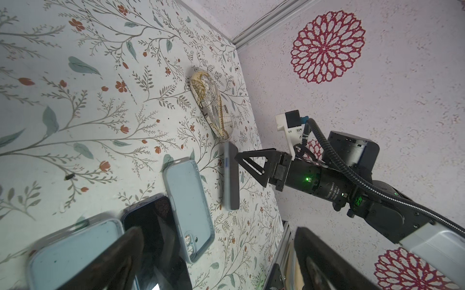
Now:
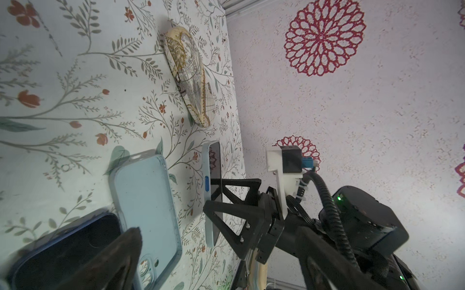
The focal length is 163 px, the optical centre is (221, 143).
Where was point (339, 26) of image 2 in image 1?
[339, 36]
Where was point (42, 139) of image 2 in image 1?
[130, 150]
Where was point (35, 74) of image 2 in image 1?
[126, 116]
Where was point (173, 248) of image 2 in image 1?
[208, 232]
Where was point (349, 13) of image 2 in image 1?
[347, 23]
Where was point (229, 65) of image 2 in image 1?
[244, 87]
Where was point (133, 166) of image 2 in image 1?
[176, 167]
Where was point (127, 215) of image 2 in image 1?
[175, 199]
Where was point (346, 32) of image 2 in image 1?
[347, 40]
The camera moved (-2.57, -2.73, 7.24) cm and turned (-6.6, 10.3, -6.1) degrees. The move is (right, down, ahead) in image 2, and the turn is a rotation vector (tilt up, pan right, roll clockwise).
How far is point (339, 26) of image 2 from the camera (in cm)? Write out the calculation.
In image 1: (339, 36)
Lens distortion: small, but non-square pixels can throw off triangulation
Depth: about 46.8 cm
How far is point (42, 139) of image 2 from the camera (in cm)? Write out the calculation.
In image 1: (130, 150)
Lens distortion: small
Corrected for the turn = (130, 150) rotated by (6.6, -10.3, 6.1) degrees = (87, 118)
Parallax in x = 87 - 42 = 45 px
Pixels from centre = 87 - 221 = -134 px
Depth = (focal length * move right - pixels from centre * move ahead) / parallax = (163 * (-2.57) - (-134) * 7.24) / 45 = (-418.91 - (-970.16)) / 45 = 551.25 / 45 = 12.2 cm
